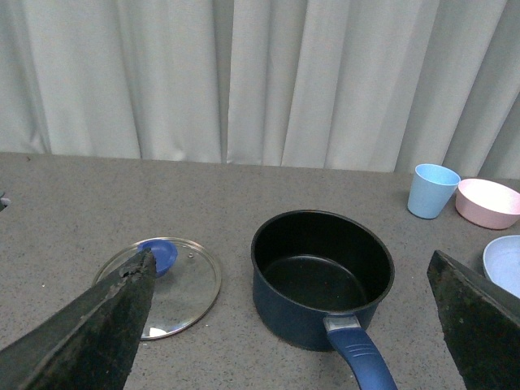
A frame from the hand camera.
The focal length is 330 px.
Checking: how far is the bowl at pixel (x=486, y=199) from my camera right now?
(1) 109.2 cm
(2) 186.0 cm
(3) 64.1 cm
3
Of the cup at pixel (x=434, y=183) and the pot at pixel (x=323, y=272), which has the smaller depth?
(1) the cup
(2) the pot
2
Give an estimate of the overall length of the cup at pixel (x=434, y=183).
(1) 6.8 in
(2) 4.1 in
2
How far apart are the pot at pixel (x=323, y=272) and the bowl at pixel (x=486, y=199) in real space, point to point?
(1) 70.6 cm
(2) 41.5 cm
2
